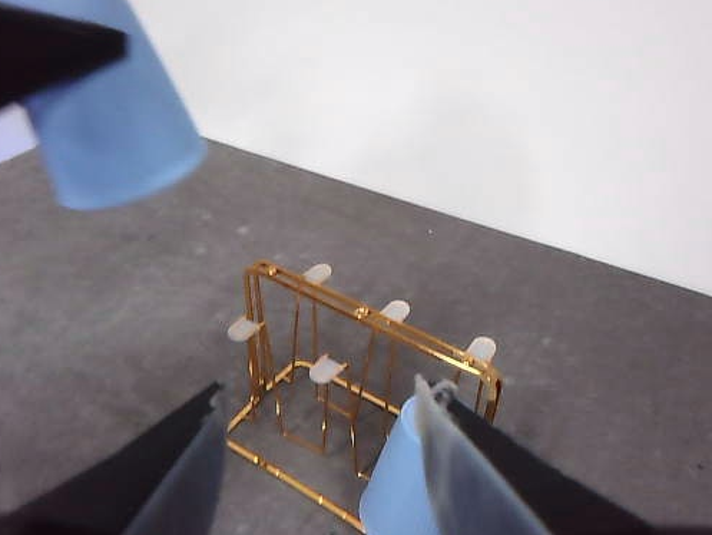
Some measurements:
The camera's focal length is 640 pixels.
Assess if the spot at (102, 48) is at a larger distance from the camera than the spot at (155, 326). (yes/no)
Answer: no
Please tell me the depth of the rack located at (366, 316) as seen from the camera. Reply in plain English.
Answer: Around 49.3 cm.
Compute the norm of the vector from the spot at (155, 326) to the rack located at (366, 316). Reply in plain English.
Answer: Straight line: 31.9 cm.
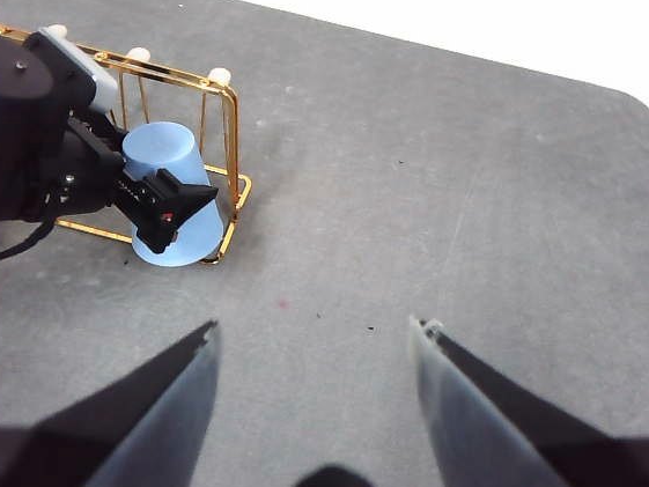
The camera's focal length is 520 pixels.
Assess if the rack located at (231, 120) is at a larger distance from the camera than the held cup located at (160, 145). (yes/no)
Answer: yes
Please tell me the depth of the spot at (539, 469) as seen from the camera. Reply in plain English.
Answer: Around 7.6 cm.
Compute the norm of the vector from the spot at (517, 154) to the rack located at (231, 120). Reply in plain English.
Answer: Straight line: 42.4 cm.
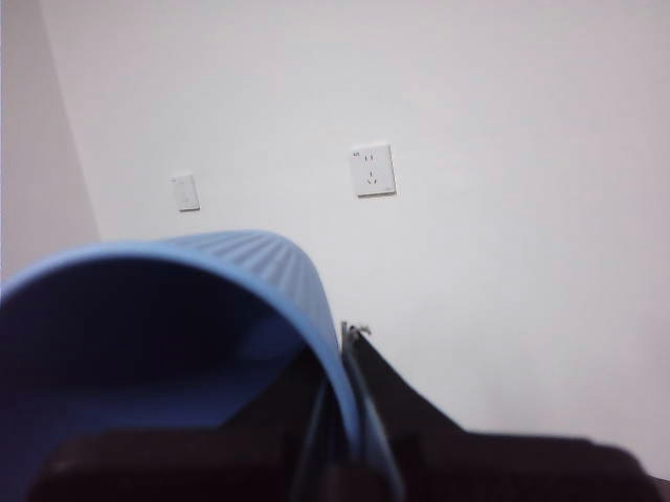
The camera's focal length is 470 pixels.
Assess if the blue ribbed cup located at (158, 346) is at a larger distance from the camera than the spot at (436, 351). (yes/no)
Answer: no
Please tell me the depth of the spot at (430, 36) as seen from the camera. Reply in plain English.
Answer: Around 79.1 cm.
Compute the norm of the vector from the blue ribbed cup located at (158, 346) to the spot at (430, 36). Reply in plain English.
Answer: Straight line: 76.5 cm.
